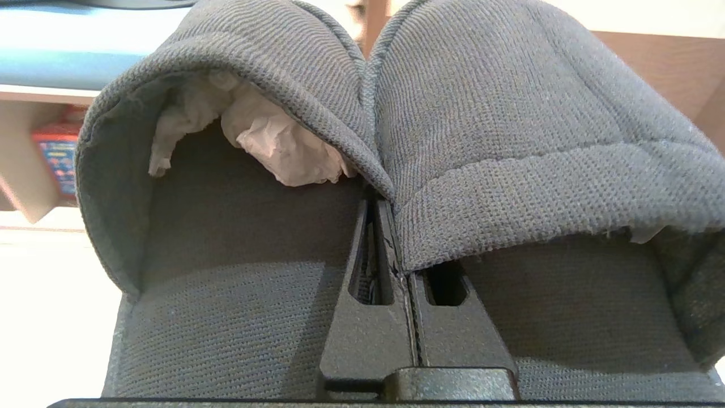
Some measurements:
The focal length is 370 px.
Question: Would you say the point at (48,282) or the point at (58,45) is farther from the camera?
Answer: point at (48,282)

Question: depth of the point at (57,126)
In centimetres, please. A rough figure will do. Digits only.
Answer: 88

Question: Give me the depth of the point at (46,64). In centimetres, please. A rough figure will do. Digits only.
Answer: 66

